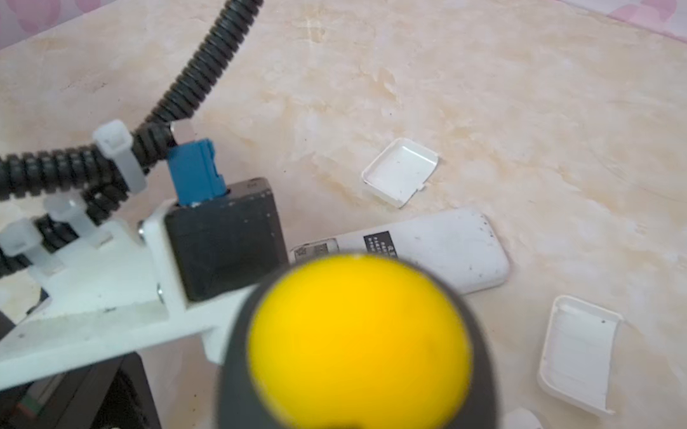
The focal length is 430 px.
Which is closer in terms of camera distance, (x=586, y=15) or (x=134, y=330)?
(x=134, y=330)

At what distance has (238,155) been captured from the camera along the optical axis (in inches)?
13.97

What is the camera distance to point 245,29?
10.3 cm

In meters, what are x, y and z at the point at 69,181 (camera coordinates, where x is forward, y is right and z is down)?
(0.092, -0.060, -0.007)

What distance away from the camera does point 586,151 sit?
0.33 meters

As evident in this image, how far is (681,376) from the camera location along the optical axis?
227 millimetres

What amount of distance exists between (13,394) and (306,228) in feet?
0.69

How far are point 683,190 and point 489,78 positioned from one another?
0.566 ft

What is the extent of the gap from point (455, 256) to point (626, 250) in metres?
0.11

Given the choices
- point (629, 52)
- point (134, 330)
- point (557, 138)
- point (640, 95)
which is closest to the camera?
point (134, 330)

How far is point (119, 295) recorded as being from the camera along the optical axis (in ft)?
0.34

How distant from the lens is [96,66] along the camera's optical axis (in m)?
0.46

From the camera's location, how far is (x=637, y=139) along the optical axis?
0.34 metres

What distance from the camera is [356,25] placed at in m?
0.47

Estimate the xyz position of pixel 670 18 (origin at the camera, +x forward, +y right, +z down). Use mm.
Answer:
(442, 336, -189)

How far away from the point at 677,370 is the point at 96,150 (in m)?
0.28

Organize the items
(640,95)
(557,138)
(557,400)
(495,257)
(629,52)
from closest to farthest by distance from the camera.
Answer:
(557,400) < (495,257) < (557,138) < (640,95) < (629,52)

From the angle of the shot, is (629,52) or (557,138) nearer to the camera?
(557,138)

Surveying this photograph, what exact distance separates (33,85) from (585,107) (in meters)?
0.54

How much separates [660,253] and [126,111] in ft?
1.45

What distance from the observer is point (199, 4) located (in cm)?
52.6

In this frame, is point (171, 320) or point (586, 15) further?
point (586, 15)

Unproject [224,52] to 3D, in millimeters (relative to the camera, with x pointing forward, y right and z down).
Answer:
(100, -28, -36)
